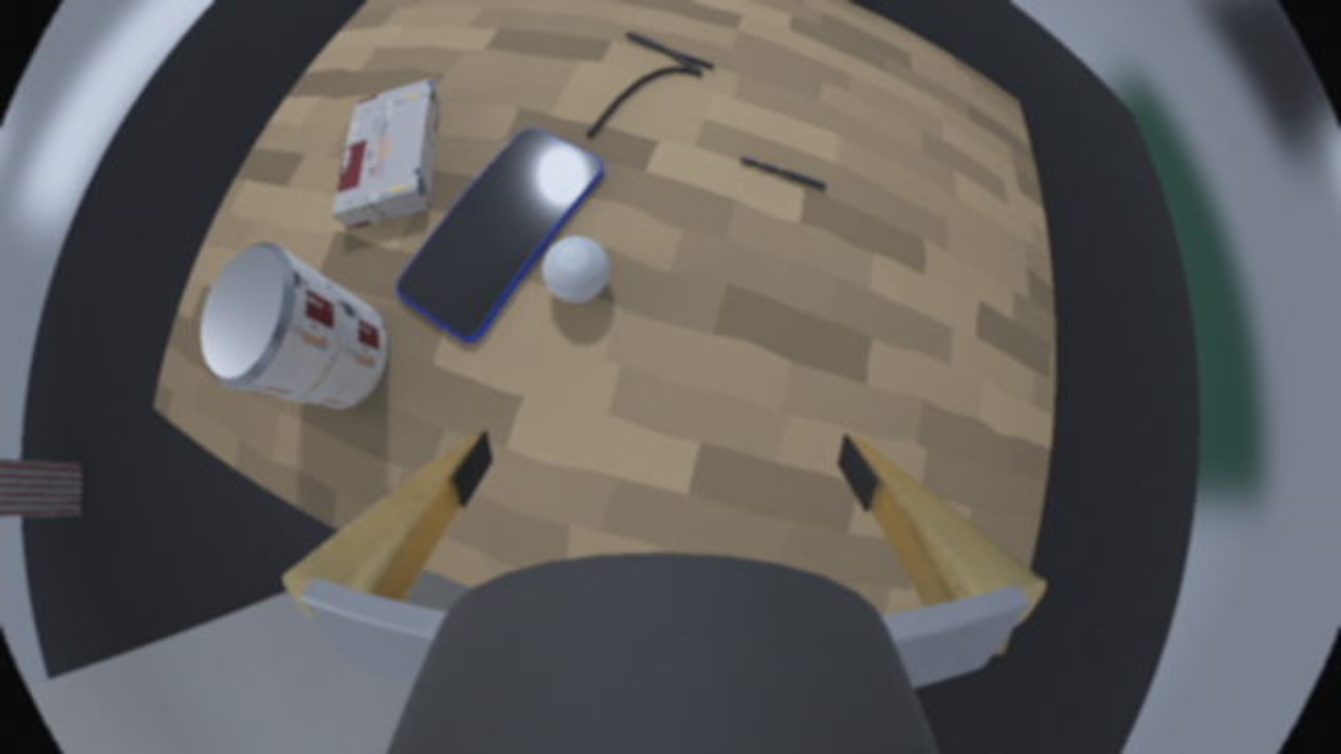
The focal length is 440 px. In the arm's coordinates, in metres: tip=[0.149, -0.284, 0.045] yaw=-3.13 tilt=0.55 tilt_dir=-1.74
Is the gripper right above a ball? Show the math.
Ball: at (575, 269)
Spot straight below the gripper: (639, 449)
Error right in the picture ≈ -0.040 m
Error up in the picture ≈ 0.096 m
Picture right, in the arm's axes = (cos(yaw), sin(yaw)) = (cos(-3.13), sin(-3.13)) = (-1.000, -0.012)
Picture up, in the arm's axes = (-sin(yaw), cos(yaw)) = (0.012, -1.000)
Move = error right × picture right + error up × picture up = -0.040 × (-1.000, -0.012) + 0.096 × (0.012, -1.000) = (0.041, -0.096) m
Goal = tip + move = (0.149, -0.284) + (0.041, -0.096) = (0.190, -0.380) m
Length of the move = √(0.041² + (-0.096)²) = 0.104 m
Lined up (within 0.02 m)? 0.104 ≥ 0.02, so no
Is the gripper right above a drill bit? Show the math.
Drill bit: at (786, 172)
Spot straight below the gripper: (639, 449)
Error right in the picture ≈ 0.104 m
Error up in the picture ≈ 0.203 m
Picture right, in the arm's axes = (cos(yaw), sin(yaw)) = (cos(-3.13), sin(-3.13)) = (-1.000, -0.012)
Picture up, in the arm's axes = (-sin(yaw), cos(yaw)) = (0.012, -1.000)
Move = error right × picture right + error up × picture up = 0.104 × (-1.000, -0.012) + 0.203 × (0.012, -1.000) = (-0.102, -0.204) m
Goal = tip + move = (0.149, -0.284) + (-0.102, -0.204) = (0.047, -0.488) m
Length of the move = √((-0.102)² + (-0.204)²) = 0.228 m
Lined up (within 0.02 m)? 0.228 ≥ 0.02, so no
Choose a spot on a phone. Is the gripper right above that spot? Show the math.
Phone: at (497, 233)
Spot straight below the gripper: (639, 449)
Error right in the picture ≈ -0.097 m
Error up in the picture ≈ 0.134 m
Picture right, in the arm's axes = (cos(yaw), sin(yaw)) = (cos(-3.13), sin(-3.13)) = (-1.000, -0.012)
Picture up, in the arm's axes = (-sin(yaw), cos(yaw)) = (0.012, -1.000)
Move = error right × picture right + error up × picture up = -0.097 × (-1.000, -0.012) + 0.134 × (0.012, -1.000) = (0.099, -0.133) m
Goal = tip + move = (0.149, -0.284) + (0.099, -0.133) = (0.248, -0.417) m
Length of the move = √(0.099² + (-0.133)²) = 0.166 m
Lined up (within 0.02 m)? 0.166 ≥ 0.02, so no
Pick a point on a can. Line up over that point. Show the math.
Can: at (290, 331)
Spot straight below the gripper: (639, 449)
Error right in the picture ≈ -0.169 m
Error up in the picture ≈ 0.043 m
Picture right, in the arm's axes = (cos(yaw), sin(yaw)) = (cos(-3.13), sin(-3.13)) = (-1.000, -0.012)
Picture up, in the arm's axes = (-sin(yaw), cos(yaw)) = (0.012, -1.000)
Move = error right × picture right + error up × picture up = -0.169 × (-1.000, -0.012) + 0.043 × (0.012, -1.000) = (0.170, -0.041) m
Goal = tip + move = (0.149, -0.284) + (0.170, -0.041) = (0.319, -0.325) m
Length of the move = √(0.170² + (-0.041)²) = 0.175 m
Already lined up (within 0.02 m)? 0.175 ≥ 0.02, so no
